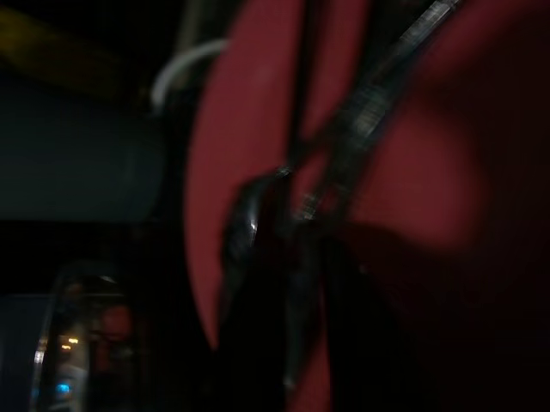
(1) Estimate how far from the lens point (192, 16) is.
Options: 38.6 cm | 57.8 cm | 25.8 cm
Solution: 38.6 cm
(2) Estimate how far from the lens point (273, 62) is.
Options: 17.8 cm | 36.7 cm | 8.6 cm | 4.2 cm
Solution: 17.8 cm
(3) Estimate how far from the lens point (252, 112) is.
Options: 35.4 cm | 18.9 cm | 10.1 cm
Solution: 18.9 cm
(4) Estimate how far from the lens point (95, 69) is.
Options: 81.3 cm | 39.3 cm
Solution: 39.3 cm
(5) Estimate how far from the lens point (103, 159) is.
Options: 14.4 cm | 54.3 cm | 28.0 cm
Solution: 28.0 cm
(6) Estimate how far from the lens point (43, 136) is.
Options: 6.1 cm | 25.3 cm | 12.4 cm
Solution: 25.3 cm
